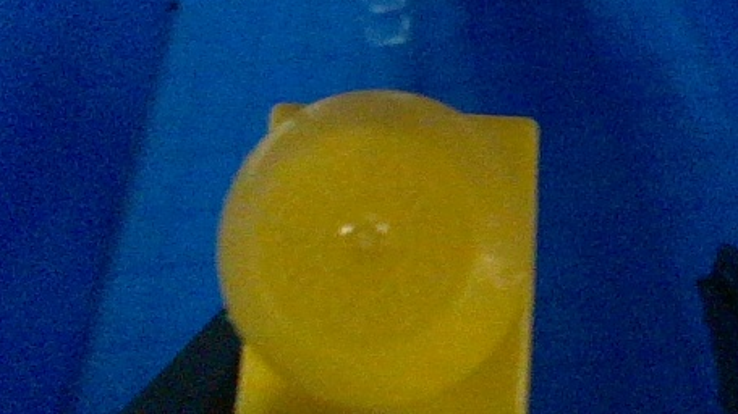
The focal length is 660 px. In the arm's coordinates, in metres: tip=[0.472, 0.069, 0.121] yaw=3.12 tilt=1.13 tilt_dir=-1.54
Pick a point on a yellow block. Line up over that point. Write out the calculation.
Yellow block: at (381, 295)
Where the gripper would land: (500, 277)
Gap right in the picture ≈ -0.011 m
Gap up in the picture ≈ -0.014 m
Picture right, in the arm's axes = (cos(yaw), sin(yaw)) = (cos(3.12), sin(3.12)) = (-1.000, 0.022)
Picture up, in the arm's axes = (-sin(yaw), cos(yaw)) = (-0.022, -1.000)
Move = gap right * picture right + gap up * picture up = -0.011 * (-1.000, 0.022) + (-0.014) * (-0.022, -1.000) = (0.011, 0.014) m
Target = tip + move = (0.472, 0.069) + (0.011, 0.014) = (0.483, 0.083) m
Length of the move = sqrt(0.011^2 + 0.014^2) = 0.018 m
Already lined up (within 0.02 m)? 0.018 < 0.02, so yes
